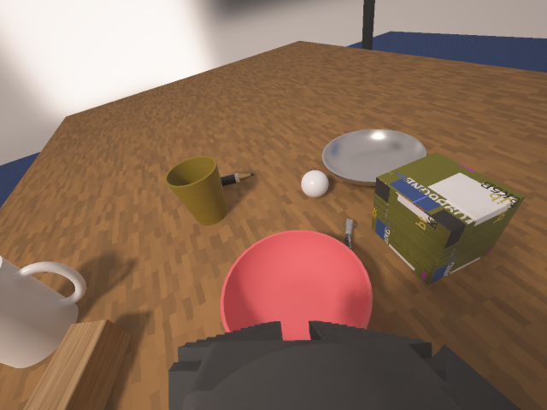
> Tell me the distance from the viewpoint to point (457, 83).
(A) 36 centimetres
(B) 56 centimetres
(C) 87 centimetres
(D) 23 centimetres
B
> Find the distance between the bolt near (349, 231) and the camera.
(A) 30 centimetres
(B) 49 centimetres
A
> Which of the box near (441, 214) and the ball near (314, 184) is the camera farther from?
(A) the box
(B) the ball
B
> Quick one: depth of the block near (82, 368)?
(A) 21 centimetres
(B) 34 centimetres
A
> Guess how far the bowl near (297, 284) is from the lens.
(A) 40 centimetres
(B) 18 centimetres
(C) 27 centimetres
C
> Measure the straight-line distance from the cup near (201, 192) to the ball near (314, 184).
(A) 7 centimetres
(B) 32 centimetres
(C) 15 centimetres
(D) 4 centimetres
C
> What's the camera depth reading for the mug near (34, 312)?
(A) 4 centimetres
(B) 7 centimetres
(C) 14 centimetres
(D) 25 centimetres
D
